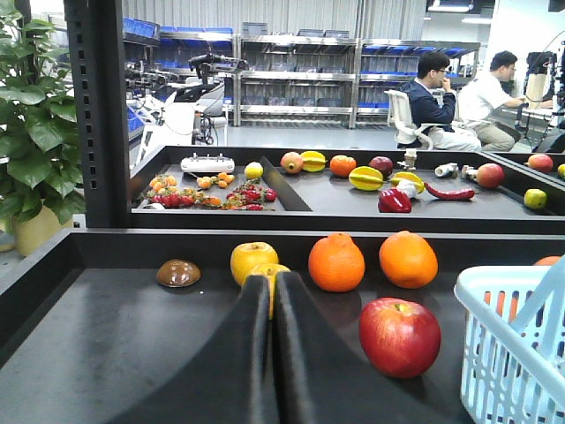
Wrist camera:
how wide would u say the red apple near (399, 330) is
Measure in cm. 9.6
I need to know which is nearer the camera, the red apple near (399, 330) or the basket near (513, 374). basket
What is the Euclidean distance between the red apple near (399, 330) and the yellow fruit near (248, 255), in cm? 29.0
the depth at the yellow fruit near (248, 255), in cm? 72.8
